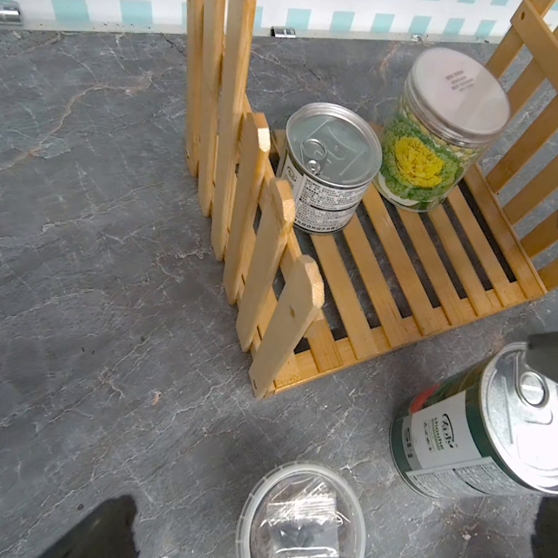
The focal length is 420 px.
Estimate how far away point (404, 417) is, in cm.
30.4
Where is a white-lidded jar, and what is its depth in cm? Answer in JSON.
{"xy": [445, 129], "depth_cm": 30.9}
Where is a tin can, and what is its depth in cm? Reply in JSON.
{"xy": [324, 172], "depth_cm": 30.2}
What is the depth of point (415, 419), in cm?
28.6
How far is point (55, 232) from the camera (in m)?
0.309
